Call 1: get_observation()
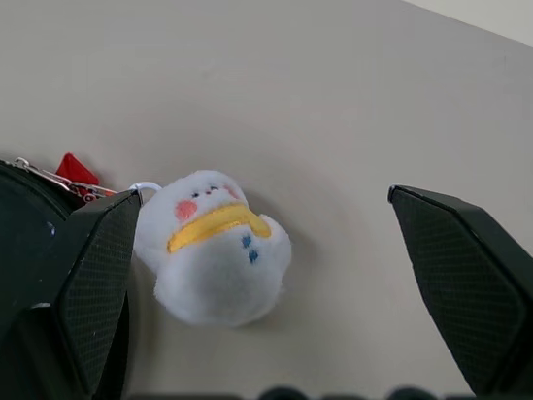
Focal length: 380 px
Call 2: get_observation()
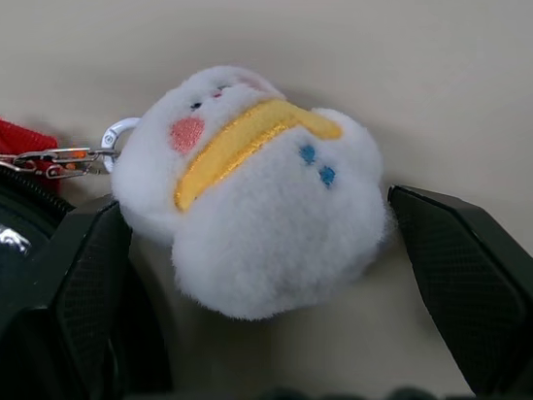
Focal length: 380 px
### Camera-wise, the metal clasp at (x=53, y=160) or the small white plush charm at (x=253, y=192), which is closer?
the small white plush charm

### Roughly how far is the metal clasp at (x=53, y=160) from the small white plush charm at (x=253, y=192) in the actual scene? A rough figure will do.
around 7 cm

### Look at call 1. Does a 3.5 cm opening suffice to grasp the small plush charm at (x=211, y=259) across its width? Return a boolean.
false

